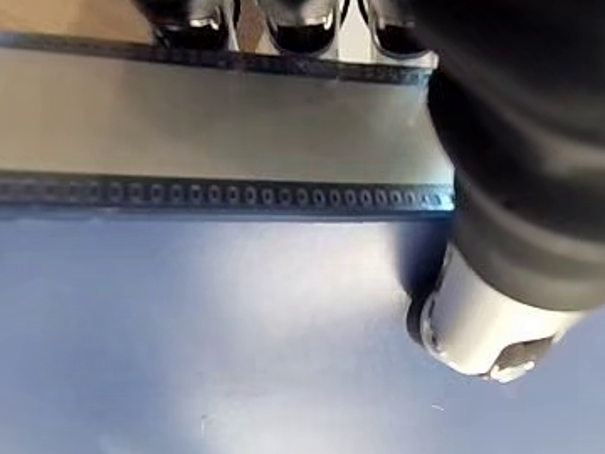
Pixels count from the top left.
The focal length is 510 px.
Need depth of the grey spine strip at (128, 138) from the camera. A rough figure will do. About 9 cm.
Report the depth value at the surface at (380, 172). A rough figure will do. Approximately 9 cm.
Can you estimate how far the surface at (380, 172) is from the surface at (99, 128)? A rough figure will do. roughly 5 cm
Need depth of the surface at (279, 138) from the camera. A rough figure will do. Looks like 9 cm.
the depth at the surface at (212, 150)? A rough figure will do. I'd say 9 cm.
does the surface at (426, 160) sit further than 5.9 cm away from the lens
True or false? True.
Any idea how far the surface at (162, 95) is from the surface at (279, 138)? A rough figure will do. Somewhere around 2 cm.
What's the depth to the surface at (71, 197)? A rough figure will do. 8 cm from the camera.
